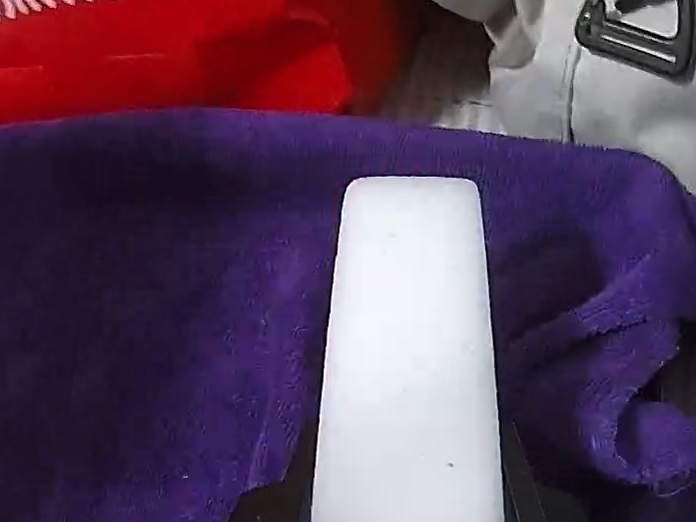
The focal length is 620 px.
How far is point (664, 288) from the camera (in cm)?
13.6
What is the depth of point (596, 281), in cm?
14.5
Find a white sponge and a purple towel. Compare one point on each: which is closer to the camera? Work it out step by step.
White sponge: pixel (409, 439), depth ≈ 9.2 cm
Purple towel: pixel (94, 349), depth ≈ 18.1 cm
Depths: 9.2 < 18.1
Closer: white sponge
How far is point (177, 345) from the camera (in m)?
0.178
